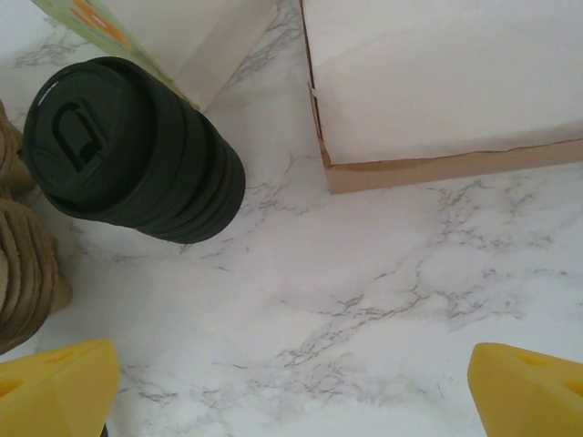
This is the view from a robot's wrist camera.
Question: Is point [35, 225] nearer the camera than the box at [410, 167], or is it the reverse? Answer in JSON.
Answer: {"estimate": "box at [410, 167]"}

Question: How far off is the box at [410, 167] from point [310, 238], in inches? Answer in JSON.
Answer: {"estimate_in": 3}

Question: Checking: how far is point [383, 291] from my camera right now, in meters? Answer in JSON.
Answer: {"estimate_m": 0.24}

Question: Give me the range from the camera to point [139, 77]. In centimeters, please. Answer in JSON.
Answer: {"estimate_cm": 18}

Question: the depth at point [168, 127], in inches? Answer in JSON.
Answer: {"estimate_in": 7}

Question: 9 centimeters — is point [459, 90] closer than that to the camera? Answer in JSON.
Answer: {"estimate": false}

